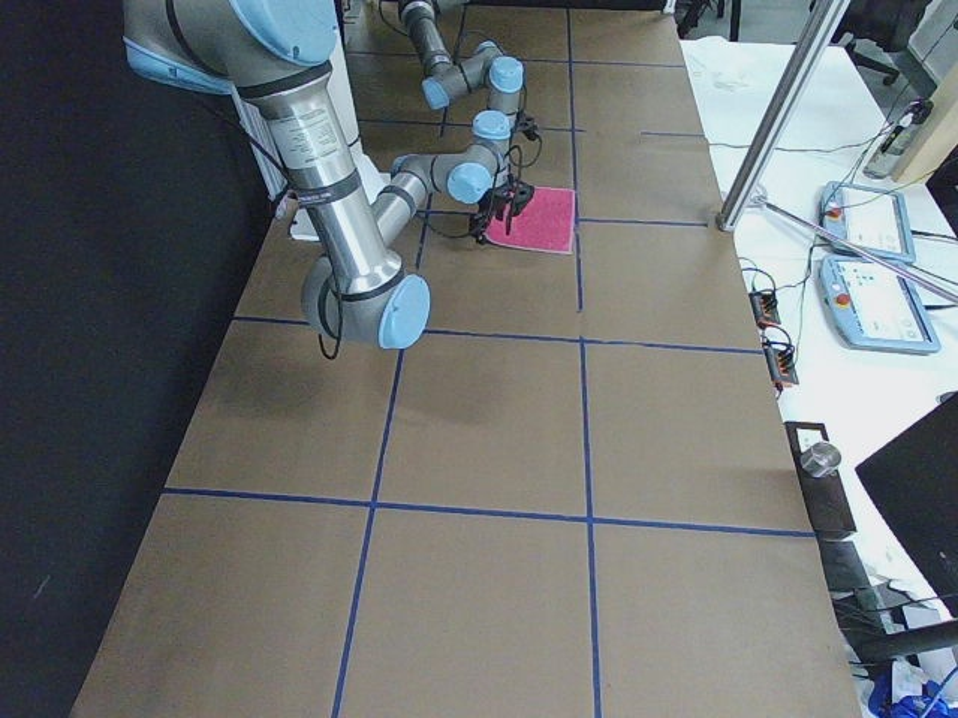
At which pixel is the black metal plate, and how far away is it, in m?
(827, 500), 1.064 m
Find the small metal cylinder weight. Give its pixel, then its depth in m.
(824, 458), 1.088 m
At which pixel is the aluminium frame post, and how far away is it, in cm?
(822, 23), 101.7 cm
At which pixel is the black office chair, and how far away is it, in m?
(889, 24), 2.981 m
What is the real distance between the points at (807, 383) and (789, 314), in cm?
20.8
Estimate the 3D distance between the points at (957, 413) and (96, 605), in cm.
146.6
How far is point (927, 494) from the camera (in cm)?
86.0
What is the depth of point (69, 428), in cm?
90.0
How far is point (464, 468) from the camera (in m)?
1.06
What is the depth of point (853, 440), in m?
1.21
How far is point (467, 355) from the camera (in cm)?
121.3
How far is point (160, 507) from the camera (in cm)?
101.9
